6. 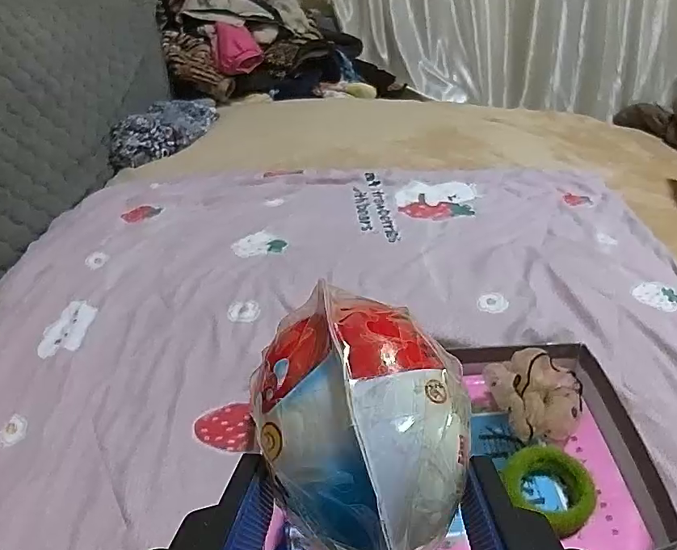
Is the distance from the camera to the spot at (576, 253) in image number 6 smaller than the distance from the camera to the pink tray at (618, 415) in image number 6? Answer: No
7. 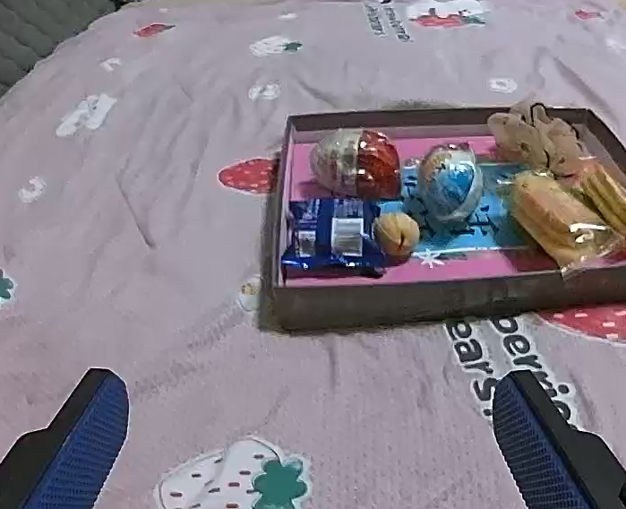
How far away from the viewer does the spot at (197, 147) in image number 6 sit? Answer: The scene depth at the spot at (197, 147) in image number 6 is 1.157 m.
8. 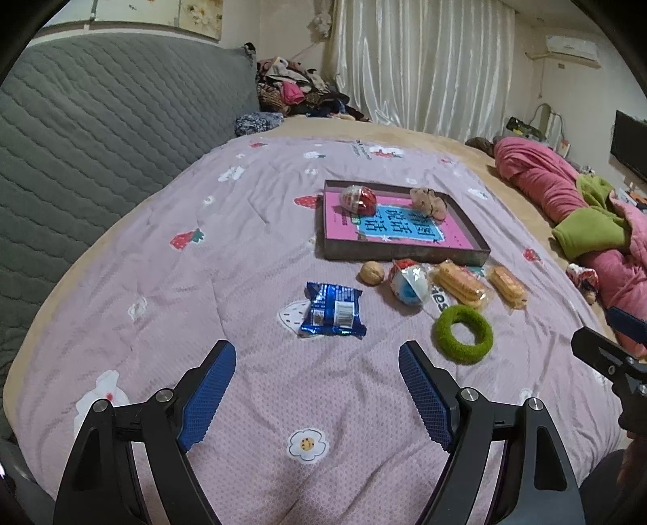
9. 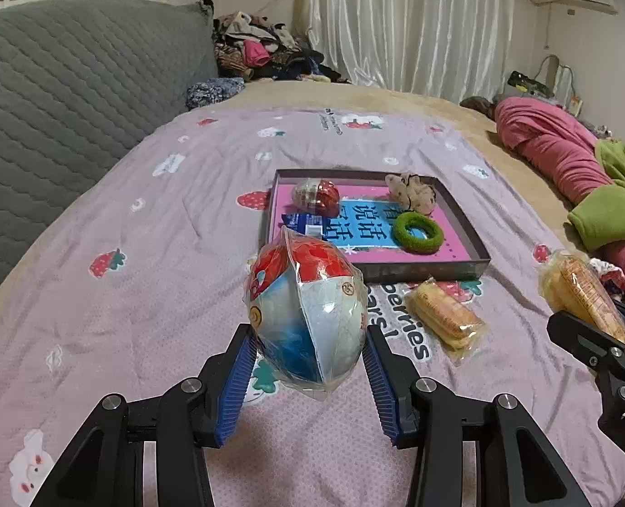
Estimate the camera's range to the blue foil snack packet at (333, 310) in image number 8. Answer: Along the camera's viewing axis, the blue foil snack packet at (333, 310) in image number 8 is 0.275 m out.
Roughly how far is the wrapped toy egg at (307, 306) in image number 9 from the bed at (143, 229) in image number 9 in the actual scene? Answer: The distance separating the wrapped toy egg at (307, 306) in image number 9 and the bed at (143, 229) in image number 9 is roughly 0.387 m.
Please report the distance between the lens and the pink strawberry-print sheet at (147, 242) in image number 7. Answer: The depth of the pink strawberry-print sheet at (147, 242) in image number 7 is 0.421 m.
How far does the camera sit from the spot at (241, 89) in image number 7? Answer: The camera sees the spot at (241, 89) in image number 7 at a depth of 0.615 m.
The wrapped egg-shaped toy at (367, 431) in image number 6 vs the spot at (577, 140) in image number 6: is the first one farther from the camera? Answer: No
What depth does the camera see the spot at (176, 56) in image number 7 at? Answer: The spot at (176, 56) in image number 7 has a depth from the camera of 0.714 m.
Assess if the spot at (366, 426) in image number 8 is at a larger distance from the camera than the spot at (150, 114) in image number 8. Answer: No
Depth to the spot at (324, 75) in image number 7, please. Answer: The z-distance from the camera to the spot at (324, 75) in image number 7 is 0.623 m.
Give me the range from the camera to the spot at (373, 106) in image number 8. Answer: The scene depth at the spot at (373, 106) in image number 8 is 2.058 m.
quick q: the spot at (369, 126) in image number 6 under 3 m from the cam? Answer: Yes
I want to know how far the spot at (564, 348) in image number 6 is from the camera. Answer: The spot at (564, 348) in image number 6 sits 0.442 m from the camera.
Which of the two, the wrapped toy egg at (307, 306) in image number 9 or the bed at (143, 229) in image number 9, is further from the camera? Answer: Between the wrapped toy egg at (307, 306) in image number 9 and the bed at (143, 229) in image number 9, the greater distance from the camera belongs to the bed.
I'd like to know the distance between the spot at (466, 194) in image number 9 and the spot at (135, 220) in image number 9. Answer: The 3D distance between the spot at (466, 194) in image number 9 and the spot at (135, 220) in image number 9 comes to 0.620 m.
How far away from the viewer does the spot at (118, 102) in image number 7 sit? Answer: The z-distance from the camera to the spot at (118, 102) in image number 7 is 0.615 m.
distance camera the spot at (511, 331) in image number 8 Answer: In camera coordinates, the spot at (511, 331) in image number 8 has a depth of 0.268 m.
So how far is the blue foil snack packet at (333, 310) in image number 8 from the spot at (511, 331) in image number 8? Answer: Straight-line distance, the blue foil snack packet at (333, 310) in image number 8 to the spot at (511, 331) in image number 8: 0.257 m.
